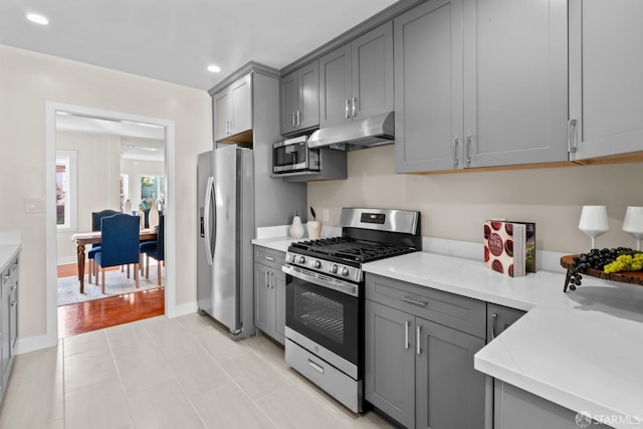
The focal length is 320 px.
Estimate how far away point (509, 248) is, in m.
1.649
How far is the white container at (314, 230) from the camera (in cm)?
301.6
